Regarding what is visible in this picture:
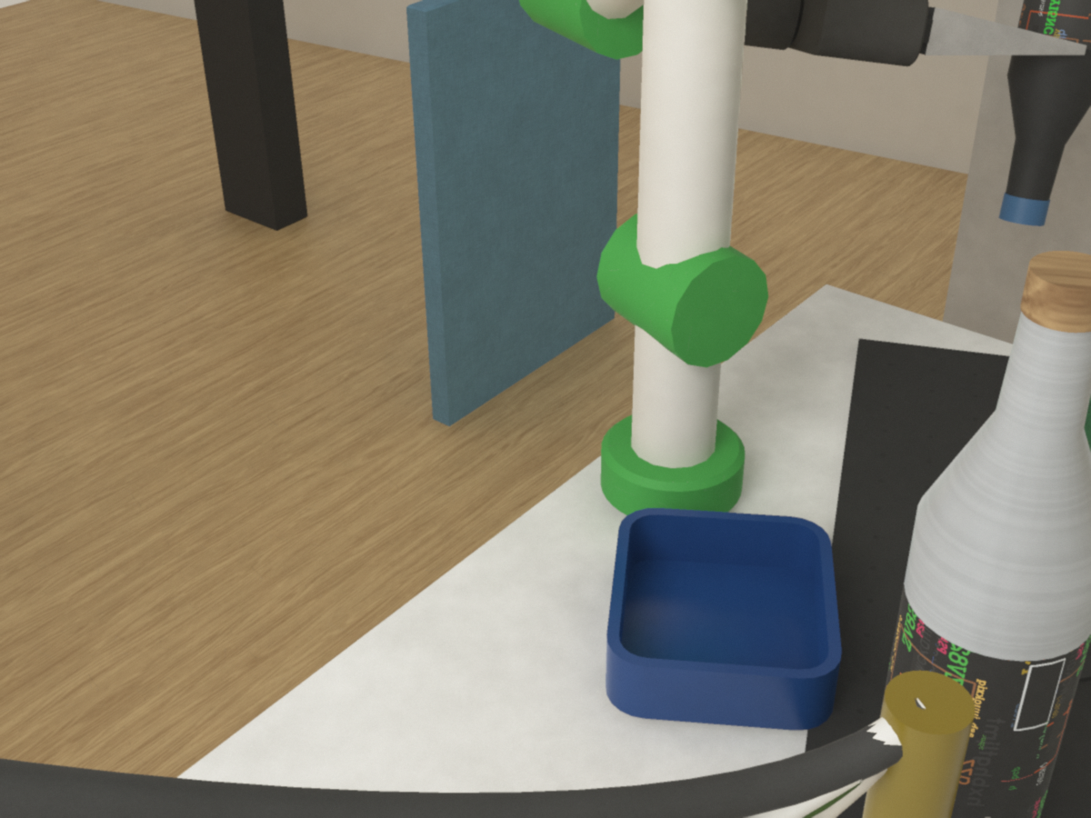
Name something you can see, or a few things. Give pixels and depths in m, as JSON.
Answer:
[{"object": "tray", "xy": [723, 617], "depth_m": 0.766}]

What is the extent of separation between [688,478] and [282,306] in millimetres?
2296

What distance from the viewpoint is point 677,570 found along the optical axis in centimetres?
80.1

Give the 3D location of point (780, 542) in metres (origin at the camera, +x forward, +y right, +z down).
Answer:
(0.792, 0.138, 0.078)

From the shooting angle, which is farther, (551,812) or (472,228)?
(472,228)

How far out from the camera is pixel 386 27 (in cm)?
435.5

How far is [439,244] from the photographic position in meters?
2.38

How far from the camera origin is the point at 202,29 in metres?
3.16

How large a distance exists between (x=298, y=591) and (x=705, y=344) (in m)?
1.54

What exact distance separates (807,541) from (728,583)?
0.170 ft

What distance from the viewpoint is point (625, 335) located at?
2.89 meters

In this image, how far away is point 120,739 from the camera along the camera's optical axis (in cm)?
193.4

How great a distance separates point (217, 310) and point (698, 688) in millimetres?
2469

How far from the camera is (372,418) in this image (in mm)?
2626

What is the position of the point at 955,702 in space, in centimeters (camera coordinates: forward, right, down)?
(40.5, 12.3, 8.8)

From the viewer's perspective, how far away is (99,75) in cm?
429.3

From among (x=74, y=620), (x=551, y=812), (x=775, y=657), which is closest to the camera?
(x=551, y=812)

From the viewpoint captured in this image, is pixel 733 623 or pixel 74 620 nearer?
pixel 733 623
